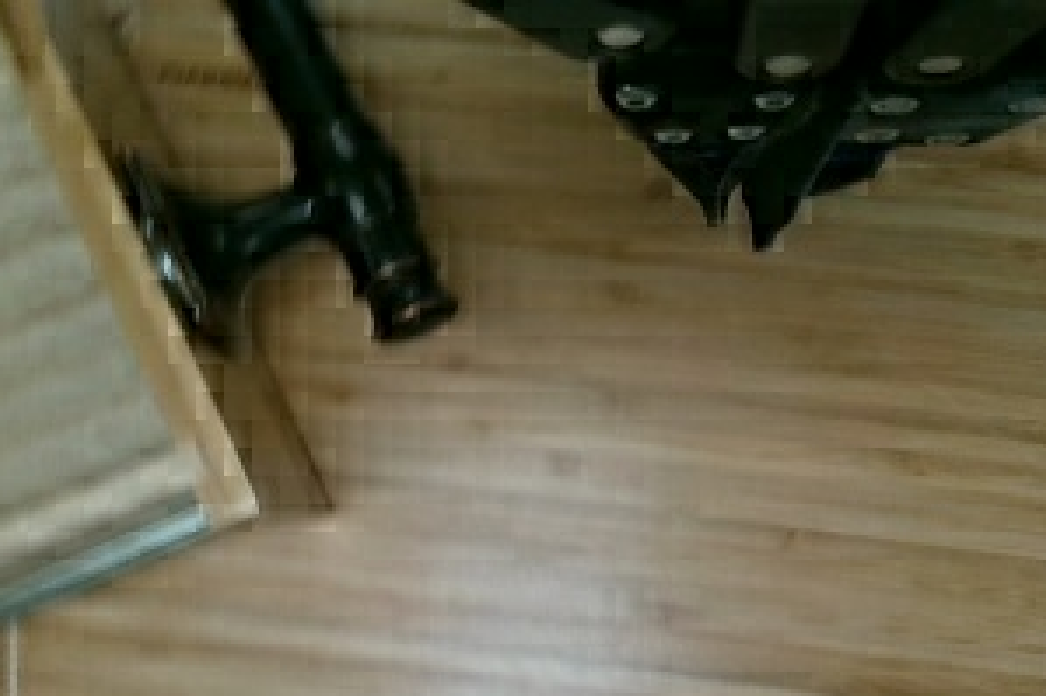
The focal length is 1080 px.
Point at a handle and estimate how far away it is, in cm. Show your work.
Pixel: (337, 159)
Opposite edges: (149, 242), (387, 140)
Apparent span = sqrt((387 - 149)**2 + (242 - 140)**2) = 259 px
Actual span ~ 6.8 cm
Depth = focal length * actual span / apparent span = 1080 * 6.8 / 259 = 28.4 cm
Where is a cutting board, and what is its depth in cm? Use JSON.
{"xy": [753, 578], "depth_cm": 34.2}
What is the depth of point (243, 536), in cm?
34.3
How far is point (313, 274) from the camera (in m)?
0.352
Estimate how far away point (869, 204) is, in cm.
35.6
